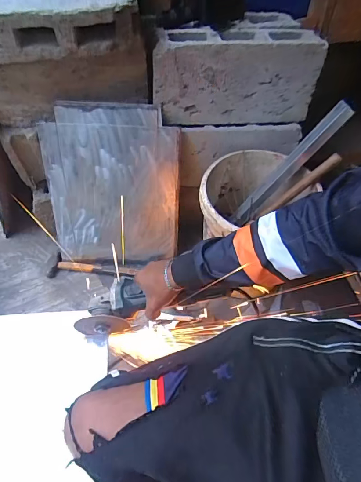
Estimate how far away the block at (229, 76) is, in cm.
82.8
